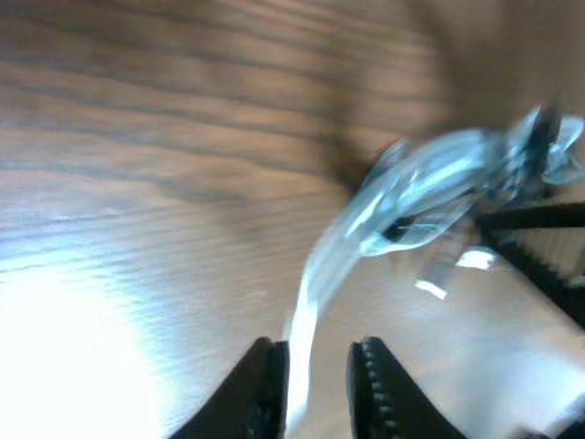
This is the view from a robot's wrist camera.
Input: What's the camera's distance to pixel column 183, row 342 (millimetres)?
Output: 199 mm or so.
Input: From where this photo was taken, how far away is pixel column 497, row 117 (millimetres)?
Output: I'd estimate 299 mm.
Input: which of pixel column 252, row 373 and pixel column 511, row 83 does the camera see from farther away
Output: Farther: pixel column 511, row 83
